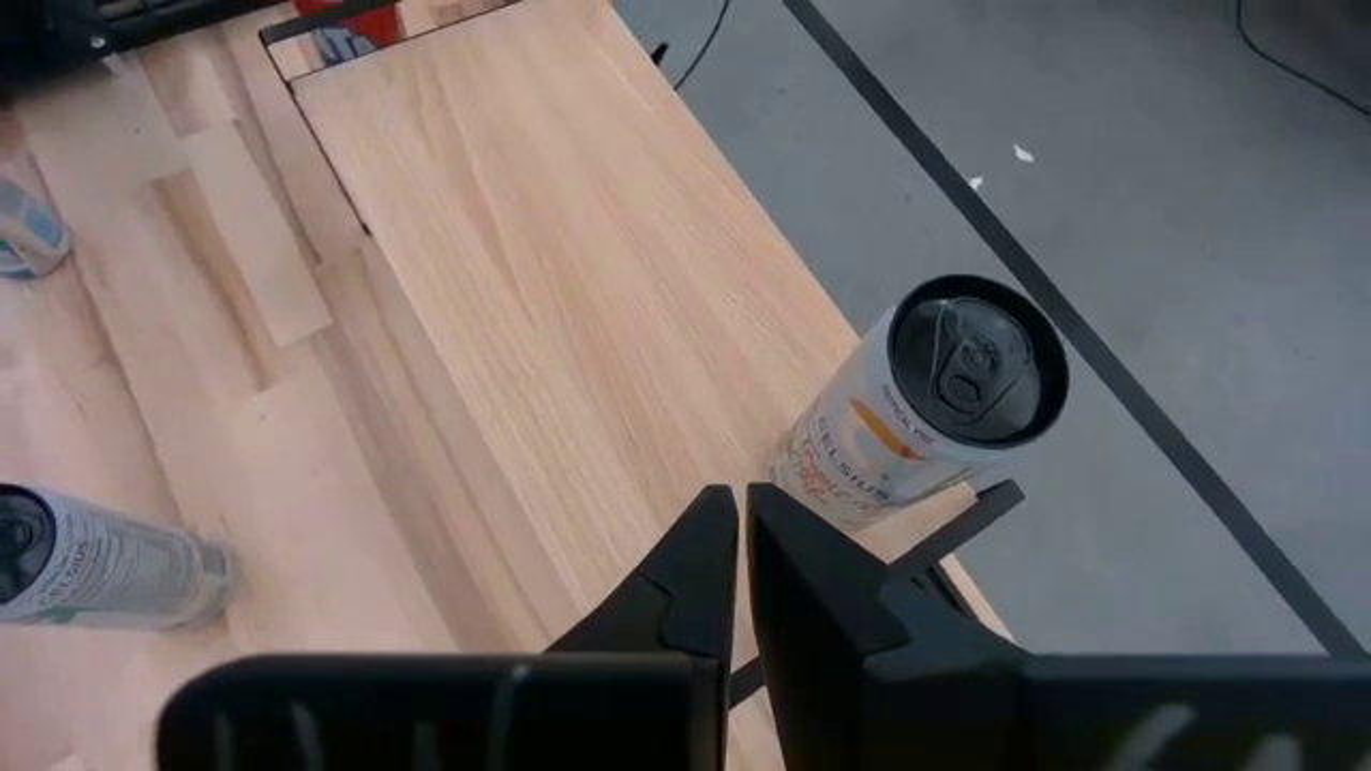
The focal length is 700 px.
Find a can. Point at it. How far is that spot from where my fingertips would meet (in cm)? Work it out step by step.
Where the fingertips would meet: pixel (749, 510), depth ≈ 10.9 cm
Can: pixel (945, 392), depth ≈ 19.6 cm
Ahead = object depth - fingertip depth = 19.6 - 10.9 = 8.7 cm
Right of the fingertips ≈ 6.4 cm
Down from the fingertips ≈ -1.8 cm
Straight-line distance = sqrt(ahead^2 + right^2 + down^2) = sqrt(8.7^2 + 6.4^2 + (-1.8)^2) = 10.9 cm
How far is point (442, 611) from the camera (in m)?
0.44
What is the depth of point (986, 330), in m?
0.20
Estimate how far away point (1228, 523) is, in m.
1.45
